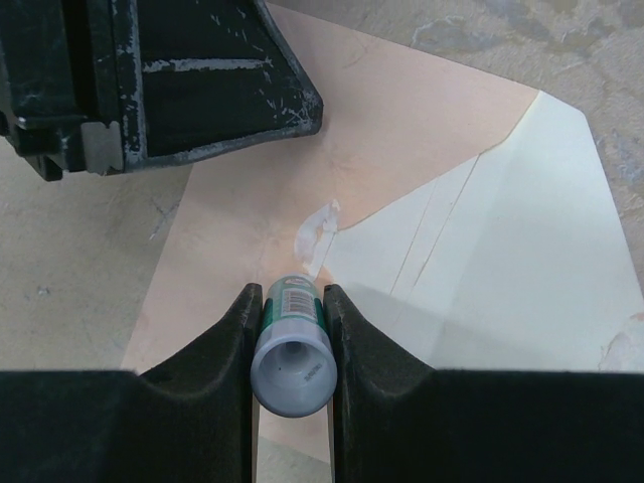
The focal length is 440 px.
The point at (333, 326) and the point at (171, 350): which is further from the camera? point at (171, 350)
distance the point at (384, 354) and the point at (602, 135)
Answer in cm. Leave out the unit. 12.8
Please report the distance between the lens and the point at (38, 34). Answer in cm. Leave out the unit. 6.9
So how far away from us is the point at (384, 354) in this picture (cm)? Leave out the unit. 9.9
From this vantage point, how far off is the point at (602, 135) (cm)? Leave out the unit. 16.5
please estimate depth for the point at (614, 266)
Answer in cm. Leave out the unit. 16.5
